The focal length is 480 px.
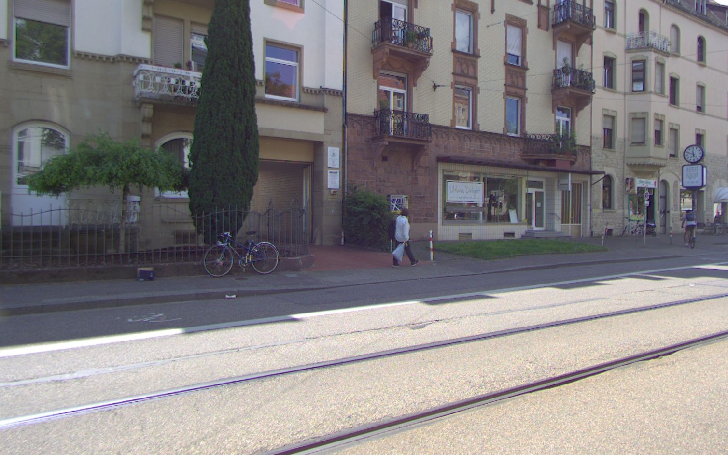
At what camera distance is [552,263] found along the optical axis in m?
14.7

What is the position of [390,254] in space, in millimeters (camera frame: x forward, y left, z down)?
(12907, -726, 697)

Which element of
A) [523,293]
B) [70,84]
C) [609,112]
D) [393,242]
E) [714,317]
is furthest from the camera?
[609,112]

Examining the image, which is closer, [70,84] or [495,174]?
[70,84]

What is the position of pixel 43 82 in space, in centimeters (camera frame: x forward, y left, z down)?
(1388, 930, -405)

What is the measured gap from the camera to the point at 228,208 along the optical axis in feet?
36.5

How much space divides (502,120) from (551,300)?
1722 centimetres

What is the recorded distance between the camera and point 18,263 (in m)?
9.19

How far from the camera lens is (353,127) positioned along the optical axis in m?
19.2

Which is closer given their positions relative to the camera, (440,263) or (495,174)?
(440,263)

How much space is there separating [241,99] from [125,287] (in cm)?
493

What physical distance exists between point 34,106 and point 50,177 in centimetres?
543

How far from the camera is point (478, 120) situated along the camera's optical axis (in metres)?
22.8

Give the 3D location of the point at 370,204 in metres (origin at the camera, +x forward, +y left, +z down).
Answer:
(17.20, -0.24, -0.80)

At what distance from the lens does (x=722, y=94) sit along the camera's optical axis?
121 feet

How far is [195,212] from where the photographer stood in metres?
11.1

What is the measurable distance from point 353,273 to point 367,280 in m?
0.87

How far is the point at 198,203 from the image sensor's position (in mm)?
10998

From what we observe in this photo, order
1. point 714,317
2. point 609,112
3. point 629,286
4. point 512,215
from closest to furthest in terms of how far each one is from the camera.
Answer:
point 714,317 < point 629,286 < point 512,215 < point 609,112

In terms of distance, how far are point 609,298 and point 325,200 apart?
11.9 m

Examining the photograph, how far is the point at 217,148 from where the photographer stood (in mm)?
10960

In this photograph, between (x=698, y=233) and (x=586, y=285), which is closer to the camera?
(x=586, y=285)

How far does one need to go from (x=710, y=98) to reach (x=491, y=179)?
2043 cm
